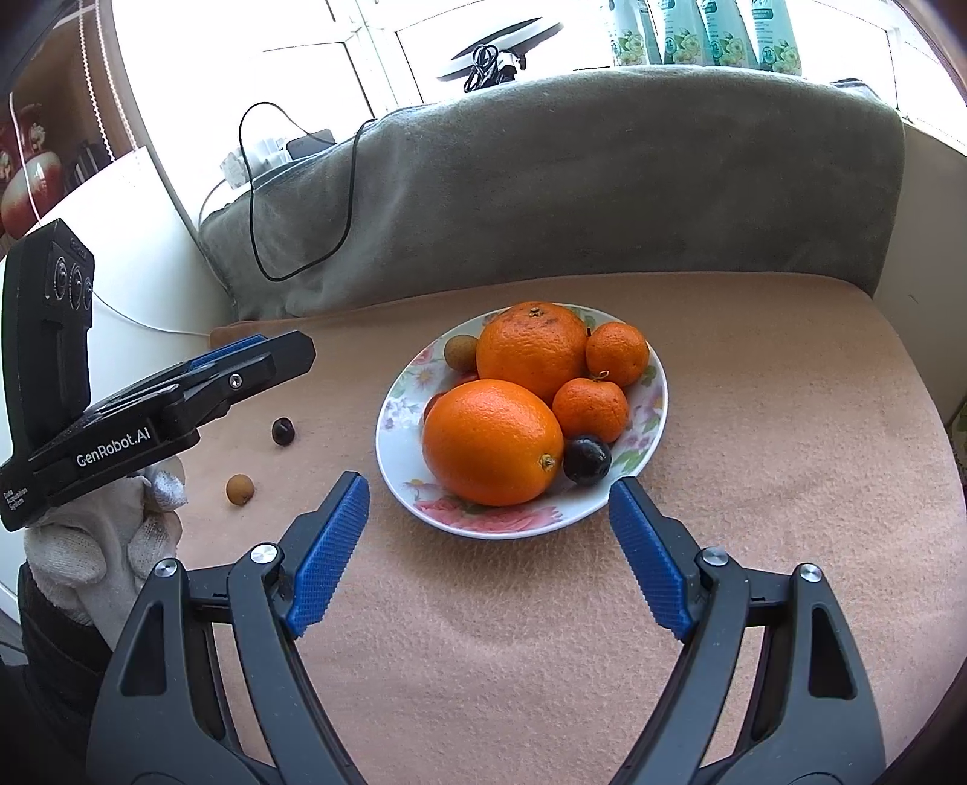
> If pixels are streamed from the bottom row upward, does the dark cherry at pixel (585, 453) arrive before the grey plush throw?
yes
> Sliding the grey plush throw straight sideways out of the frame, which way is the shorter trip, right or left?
right
